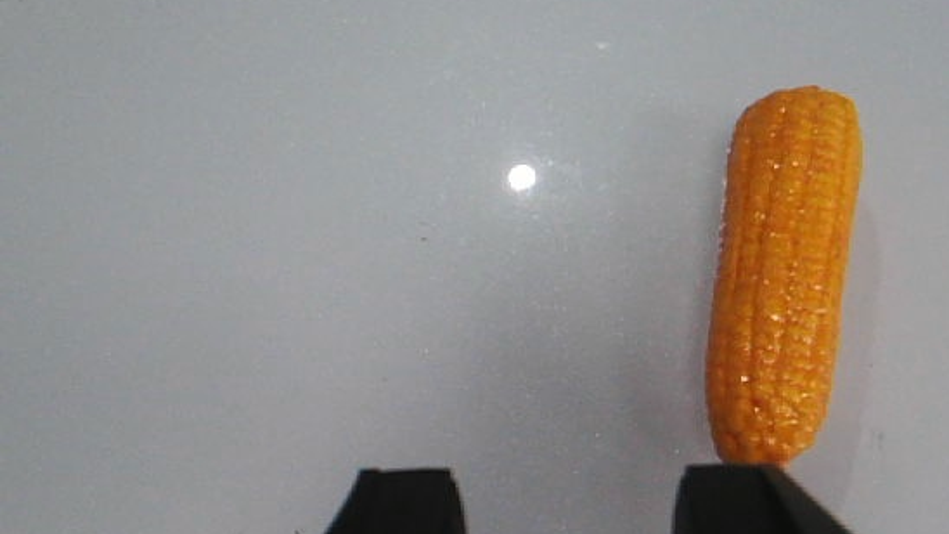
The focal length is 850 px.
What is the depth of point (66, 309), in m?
0.346
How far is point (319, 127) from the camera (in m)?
0.365
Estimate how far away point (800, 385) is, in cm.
25.6
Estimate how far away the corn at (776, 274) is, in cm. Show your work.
Physical size ≈ 3.8 cm
Edges: (719, 268), (843, 282)
Apparent size = √((843 - 719)² + (282 - 268)²) = 125 px
Distance = focal length · physical size / apparent size = 850 · 3.8 / 125 = 25.8 cm
